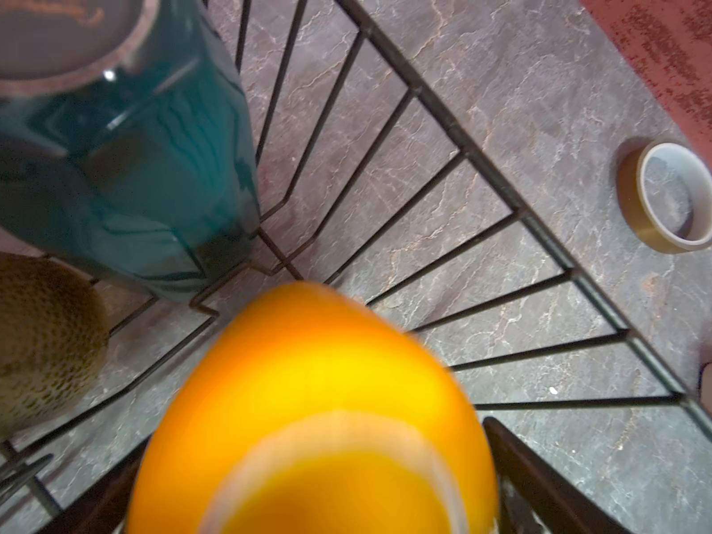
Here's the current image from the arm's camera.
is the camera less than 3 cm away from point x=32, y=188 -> no
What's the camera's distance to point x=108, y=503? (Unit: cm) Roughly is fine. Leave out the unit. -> 6
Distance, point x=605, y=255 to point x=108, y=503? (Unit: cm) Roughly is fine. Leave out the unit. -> 33
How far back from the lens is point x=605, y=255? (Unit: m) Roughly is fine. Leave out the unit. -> 0.27
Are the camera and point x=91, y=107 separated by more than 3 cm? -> yes
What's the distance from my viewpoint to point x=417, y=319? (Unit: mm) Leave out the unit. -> 211
